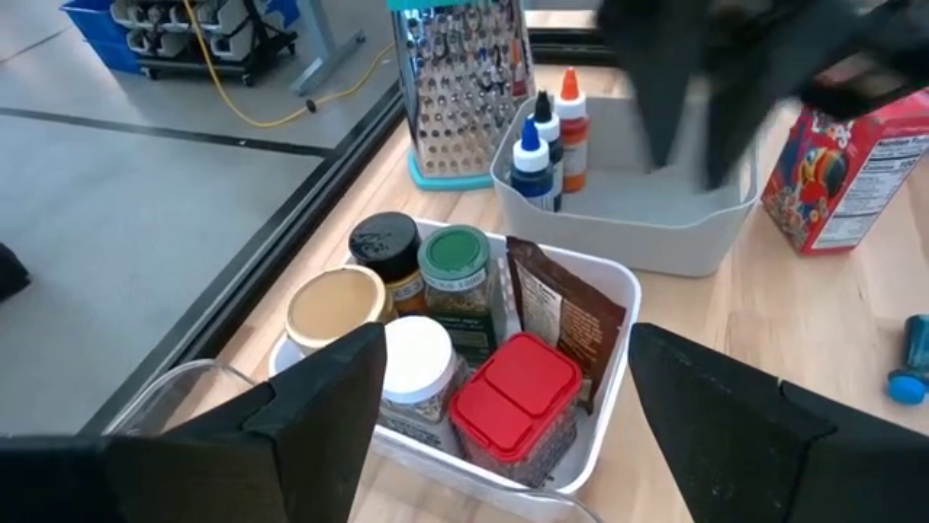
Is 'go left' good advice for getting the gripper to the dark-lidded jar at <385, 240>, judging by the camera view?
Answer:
Yes.
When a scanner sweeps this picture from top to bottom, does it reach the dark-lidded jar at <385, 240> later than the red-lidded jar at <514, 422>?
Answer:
No.
